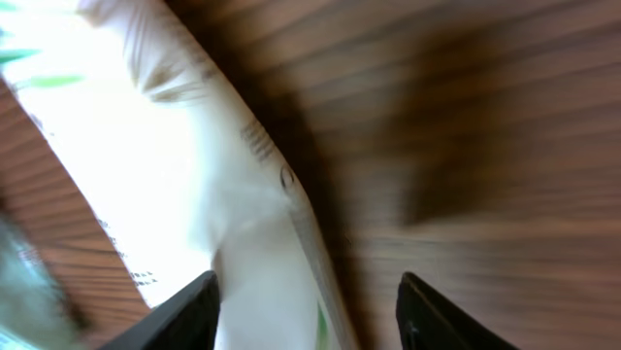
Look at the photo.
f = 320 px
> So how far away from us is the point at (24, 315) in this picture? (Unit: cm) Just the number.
17
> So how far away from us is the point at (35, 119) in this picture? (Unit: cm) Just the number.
14
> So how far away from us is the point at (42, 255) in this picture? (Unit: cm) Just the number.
18
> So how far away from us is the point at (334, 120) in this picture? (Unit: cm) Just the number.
10
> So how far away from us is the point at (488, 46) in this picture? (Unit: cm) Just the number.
8
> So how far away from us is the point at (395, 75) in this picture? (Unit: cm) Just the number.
9
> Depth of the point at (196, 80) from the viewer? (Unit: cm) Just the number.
8
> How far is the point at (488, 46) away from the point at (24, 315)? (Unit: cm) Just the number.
25
